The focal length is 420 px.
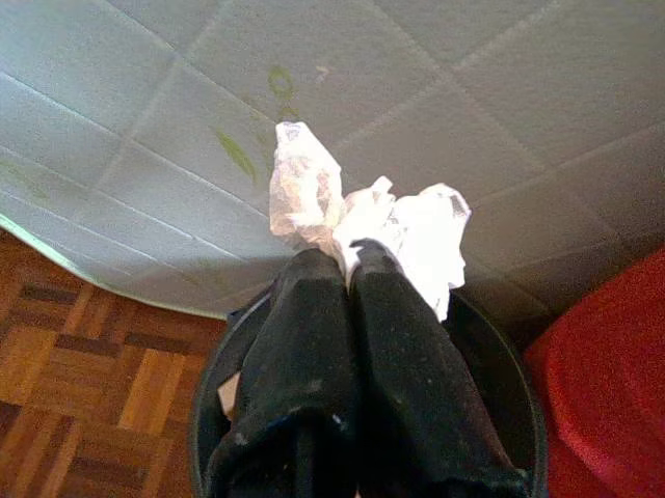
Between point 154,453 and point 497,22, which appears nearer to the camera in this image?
point 497,22

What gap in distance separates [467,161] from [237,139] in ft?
0.48

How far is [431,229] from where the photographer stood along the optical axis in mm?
125

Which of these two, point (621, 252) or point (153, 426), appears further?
point (153, 426)

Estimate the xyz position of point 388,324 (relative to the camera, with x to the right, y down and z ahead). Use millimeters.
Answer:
(9, 11, 63)

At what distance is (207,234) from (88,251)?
0.762ft

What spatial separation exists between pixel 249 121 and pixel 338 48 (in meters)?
0.08

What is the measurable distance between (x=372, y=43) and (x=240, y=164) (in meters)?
0.14

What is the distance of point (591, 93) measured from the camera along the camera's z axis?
0.19 m

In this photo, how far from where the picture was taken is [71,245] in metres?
0.54

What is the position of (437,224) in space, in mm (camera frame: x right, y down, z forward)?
(33, -7, 127)

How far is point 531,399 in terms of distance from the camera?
0.34 meters

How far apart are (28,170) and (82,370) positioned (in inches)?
19.14

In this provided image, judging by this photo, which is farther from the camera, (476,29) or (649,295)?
(649,295)

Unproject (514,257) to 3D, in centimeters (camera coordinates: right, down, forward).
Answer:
(15.0, 0.7, 33.5)

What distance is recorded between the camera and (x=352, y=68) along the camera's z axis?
0.20m

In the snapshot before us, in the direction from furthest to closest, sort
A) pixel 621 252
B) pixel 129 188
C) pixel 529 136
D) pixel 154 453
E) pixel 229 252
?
1. pixel 154 453
2. pixel 229 252
3. pixel 129 188
4. pixel 621 252
5. pixel 529 136

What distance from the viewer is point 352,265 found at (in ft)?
0.28

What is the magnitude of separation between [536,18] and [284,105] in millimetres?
131

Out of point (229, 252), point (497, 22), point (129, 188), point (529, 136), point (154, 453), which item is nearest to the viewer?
point (497, 22)

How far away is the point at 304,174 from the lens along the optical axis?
0.11 m

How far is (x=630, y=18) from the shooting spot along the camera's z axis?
0.524 ft

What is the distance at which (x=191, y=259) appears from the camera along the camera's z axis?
1.596ft
